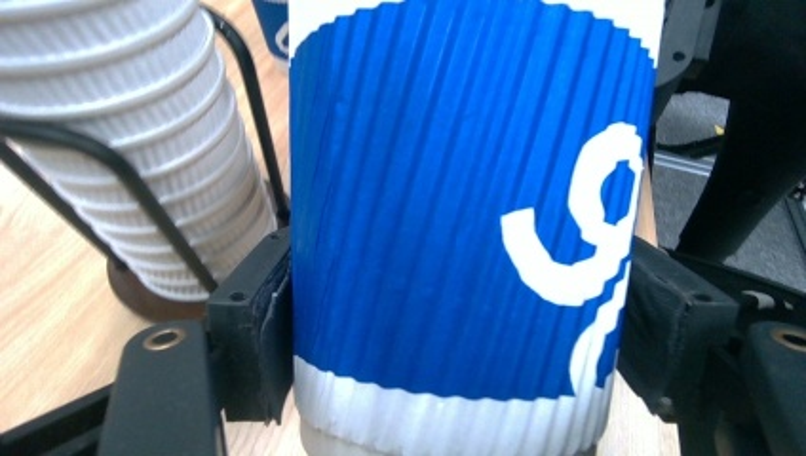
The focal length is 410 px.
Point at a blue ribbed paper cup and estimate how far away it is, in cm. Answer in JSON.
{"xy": [457, 219], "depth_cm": 5.7}
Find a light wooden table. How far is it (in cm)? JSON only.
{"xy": [48, 314], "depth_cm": 22.0}
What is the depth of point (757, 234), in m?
1.082
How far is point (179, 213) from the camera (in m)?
0.168
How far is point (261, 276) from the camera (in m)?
0.076
